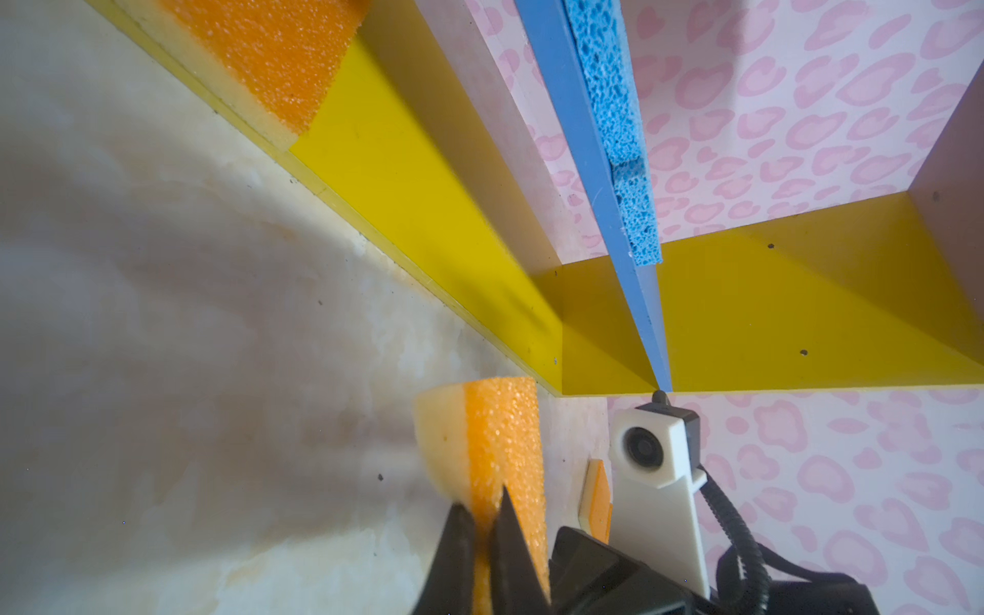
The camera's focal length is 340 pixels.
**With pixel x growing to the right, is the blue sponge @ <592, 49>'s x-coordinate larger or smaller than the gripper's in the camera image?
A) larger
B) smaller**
A) larger

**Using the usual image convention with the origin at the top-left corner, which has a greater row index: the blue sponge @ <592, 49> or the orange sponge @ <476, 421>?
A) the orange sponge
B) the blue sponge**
A) the orange sponge

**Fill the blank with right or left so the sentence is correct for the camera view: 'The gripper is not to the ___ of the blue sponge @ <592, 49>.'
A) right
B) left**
A) right

